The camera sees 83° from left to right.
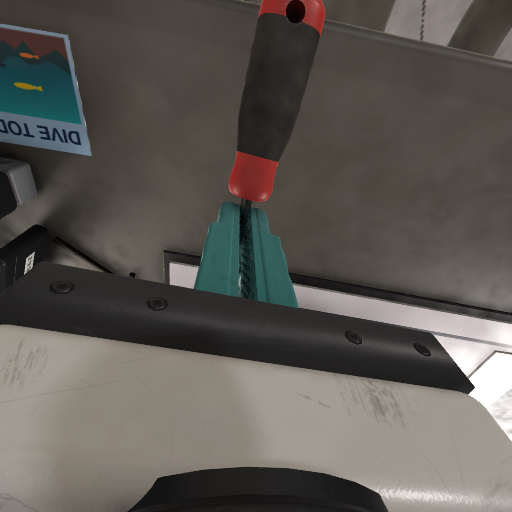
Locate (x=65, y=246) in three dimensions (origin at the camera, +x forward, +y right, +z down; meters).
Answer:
(0.360, -0.240, -0.012)

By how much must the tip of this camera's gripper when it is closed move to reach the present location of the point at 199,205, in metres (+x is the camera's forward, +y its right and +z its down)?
(0.137, -0.053, -0.035)

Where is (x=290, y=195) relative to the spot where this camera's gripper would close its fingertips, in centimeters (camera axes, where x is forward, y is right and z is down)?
(12.2, 4.7, -4.3)

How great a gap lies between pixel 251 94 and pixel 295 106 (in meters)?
0.023

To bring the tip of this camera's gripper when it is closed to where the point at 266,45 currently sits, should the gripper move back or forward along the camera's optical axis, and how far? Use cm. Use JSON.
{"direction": "back", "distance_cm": 5.0}

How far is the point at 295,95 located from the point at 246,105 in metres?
0.025

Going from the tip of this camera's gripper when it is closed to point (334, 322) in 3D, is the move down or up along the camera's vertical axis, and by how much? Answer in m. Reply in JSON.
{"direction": "down", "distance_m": 0.040}

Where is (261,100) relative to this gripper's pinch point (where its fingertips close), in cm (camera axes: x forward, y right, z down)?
(-4.3, 1.3, -5.5)

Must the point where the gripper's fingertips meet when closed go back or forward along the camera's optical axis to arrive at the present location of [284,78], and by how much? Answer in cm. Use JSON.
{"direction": "back", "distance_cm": 4.6}

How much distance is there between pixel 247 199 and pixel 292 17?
93 mm

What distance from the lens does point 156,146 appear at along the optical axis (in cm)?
28.7

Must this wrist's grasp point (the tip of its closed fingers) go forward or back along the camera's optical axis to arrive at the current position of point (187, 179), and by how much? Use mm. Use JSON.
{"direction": "forward", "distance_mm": 120}

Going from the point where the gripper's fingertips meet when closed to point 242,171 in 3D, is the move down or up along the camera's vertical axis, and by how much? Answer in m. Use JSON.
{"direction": "up", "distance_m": 0.025}

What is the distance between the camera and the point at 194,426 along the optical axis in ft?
0.147

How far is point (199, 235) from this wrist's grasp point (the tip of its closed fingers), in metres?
0.171

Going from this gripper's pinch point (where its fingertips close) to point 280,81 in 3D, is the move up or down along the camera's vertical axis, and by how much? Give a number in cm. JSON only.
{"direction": "up", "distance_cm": 6.3}

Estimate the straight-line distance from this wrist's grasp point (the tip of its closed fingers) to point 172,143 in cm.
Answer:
15.3

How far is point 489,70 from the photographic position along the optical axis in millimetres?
232

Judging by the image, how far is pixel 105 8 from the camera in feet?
0.743

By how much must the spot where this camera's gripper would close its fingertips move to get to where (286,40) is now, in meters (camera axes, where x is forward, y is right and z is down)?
(-0.051, 0.024, -0.079)
